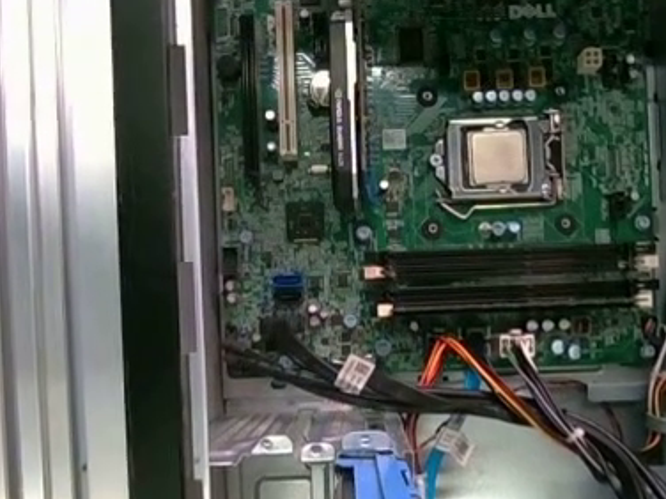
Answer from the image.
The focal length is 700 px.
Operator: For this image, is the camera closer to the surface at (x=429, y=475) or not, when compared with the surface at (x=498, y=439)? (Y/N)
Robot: Y
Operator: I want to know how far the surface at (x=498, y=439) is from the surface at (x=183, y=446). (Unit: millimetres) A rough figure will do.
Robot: 225 mm
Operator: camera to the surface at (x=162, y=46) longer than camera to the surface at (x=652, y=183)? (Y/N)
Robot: N
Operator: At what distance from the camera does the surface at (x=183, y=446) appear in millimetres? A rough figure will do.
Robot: 234 mm
